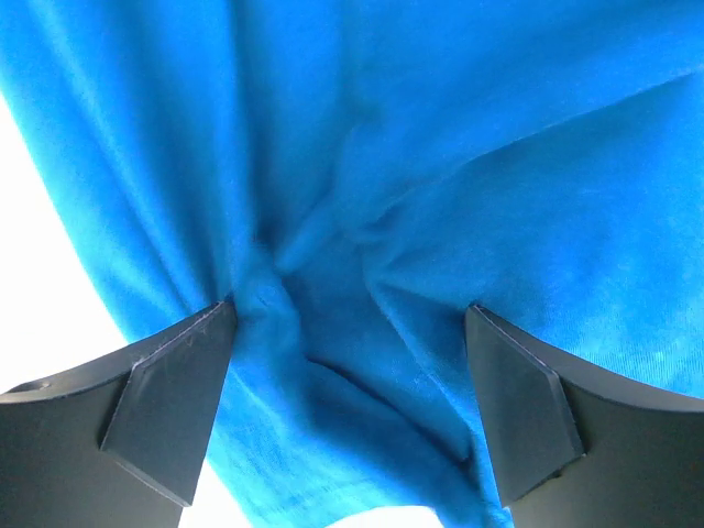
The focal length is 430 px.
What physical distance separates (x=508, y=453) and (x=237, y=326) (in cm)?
9.3

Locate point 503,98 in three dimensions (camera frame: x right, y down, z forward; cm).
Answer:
(3.8, -4.2, 11.0)

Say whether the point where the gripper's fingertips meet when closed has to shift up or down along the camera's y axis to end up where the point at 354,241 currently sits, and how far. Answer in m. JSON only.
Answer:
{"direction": "up", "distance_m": 0.025}

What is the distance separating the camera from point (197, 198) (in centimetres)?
13.2

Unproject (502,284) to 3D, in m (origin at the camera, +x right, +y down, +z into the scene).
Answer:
(0.045, 0.006, 0.130)

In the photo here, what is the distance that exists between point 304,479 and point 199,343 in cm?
8.3

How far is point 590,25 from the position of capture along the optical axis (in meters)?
0.101

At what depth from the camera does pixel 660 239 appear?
4.75 inches

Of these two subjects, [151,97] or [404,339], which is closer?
[151,97]

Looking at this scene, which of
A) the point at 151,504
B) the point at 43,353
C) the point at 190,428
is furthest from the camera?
the point at 43,353

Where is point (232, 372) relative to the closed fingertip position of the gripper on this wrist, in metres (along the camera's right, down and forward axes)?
(-0.041, 0.021, 0.004)

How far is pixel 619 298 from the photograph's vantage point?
0.128 meters

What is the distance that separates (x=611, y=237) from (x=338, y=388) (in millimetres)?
102

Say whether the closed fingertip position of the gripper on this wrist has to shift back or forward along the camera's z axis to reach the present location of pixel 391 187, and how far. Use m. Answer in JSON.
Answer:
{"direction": "back", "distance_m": 0.027}

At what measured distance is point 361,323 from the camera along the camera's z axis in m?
0.149

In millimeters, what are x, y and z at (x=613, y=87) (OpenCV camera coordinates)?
(63, -43, 104)

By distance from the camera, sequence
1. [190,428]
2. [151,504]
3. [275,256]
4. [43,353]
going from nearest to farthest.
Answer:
[151,504], [190,428], [275,256], [43,353]

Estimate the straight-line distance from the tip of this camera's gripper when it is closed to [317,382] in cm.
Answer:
2.8

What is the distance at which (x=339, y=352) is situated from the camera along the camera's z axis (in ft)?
0.503

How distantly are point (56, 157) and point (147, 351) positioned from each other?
0.241 ft

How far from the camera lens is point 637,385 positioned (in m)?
0.080

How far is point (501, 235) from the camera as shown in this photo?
0.409 ft

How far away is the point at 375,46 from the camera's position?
0.365ft

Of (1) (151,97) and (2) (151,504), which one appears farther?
(1) (151,97)

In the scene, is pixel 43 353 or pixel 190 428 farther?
pixel 43 353

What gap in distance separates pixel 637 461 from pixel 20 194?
0.179 m
